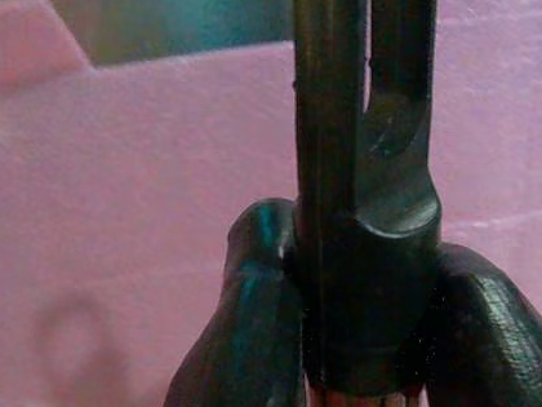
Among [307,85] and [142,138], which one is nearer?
[307,85]

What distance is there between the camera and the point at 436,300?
7.4cm

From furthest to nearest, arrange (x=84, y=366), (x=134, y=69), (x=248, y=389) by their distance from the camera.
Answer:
(x=84, y=366), (x=134, y=69), (x=248, y=389)

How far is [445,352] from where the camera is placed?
0.071m

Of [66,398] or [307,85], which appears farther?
[66,398]

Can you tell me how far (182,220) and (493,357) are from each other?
159 millimetres

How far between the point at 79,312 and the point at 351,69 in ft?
0.634

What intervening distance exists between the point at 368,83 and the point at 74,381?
220 mm

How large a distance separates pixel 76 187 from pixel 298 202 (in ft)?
0.485

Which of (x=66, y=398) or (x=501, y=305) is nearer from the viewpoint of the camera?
(x=501, y=305)

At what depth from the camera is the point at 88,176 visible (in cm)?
19.7

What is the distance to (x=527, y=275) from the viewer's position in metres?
0.223

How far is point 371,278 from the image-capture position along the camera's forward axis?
2.74 inches

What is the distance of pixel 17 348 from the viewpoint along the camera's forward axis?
0.229 meters

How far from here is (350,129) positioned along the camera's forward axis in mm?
63

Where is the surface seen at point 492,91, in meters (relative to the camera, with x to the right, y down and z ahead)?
(0.081, -0.041, 0.186)

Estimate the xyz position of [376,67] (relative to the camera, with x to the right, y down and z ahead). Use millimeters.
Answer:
(13, -17, 65)

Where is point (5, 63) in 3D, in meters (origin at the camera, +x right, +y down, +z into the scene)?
(-0.082, -0.043, 0.174)

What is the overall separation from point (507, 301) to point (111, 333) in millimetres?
195

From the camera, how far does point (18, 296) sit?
21.9 centimetres

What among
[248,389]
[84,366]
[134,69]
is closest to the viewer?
[248,389]

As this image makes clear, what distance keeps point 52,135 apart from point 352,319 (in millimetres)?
149

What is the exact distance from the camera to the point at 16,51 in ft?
0.566
